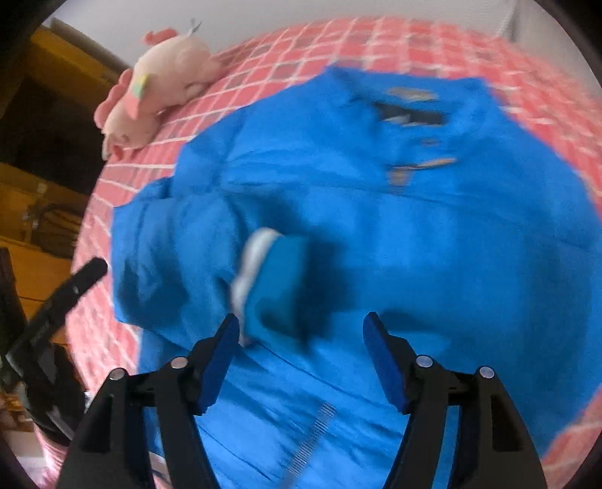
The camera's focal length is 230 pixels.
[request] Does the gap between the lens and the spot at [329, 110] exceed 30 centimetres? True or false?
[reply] false
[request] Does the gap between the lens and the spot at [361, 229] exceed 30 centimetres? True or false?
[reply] false
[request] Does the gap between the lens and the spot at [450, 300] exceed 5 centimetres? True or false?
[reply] true
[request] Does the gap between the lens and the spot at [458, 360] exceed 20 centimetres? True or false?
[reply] false
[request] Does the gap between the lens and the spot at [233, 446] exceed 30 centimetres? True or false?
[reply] false
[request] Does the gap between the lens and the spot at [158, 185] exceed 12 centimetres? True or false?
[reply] true
